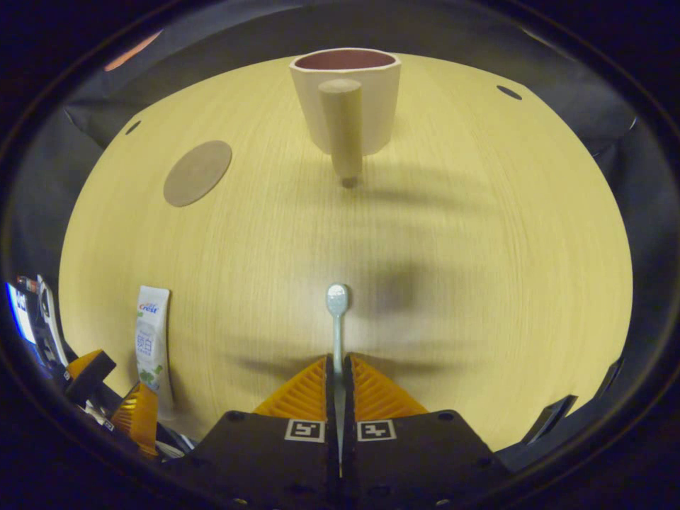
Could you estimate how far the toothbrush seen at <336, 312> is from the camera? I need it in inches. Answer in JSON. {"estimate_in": 5.5}
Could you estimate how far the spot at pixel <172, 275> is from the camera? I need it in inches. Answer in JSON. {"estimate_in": 6.4}
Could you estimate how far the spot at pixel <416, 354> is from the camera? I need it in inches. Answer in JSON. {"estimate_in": 5.1}
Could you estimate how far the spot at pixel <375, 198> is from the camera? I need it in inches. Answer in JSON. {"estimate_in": 6.5}
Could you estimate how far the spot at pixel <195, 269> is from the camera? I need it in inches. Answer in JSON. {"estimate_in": 6.4}
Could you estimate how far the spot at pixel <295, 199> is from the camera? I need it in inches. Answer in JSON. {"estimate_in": 6.8}
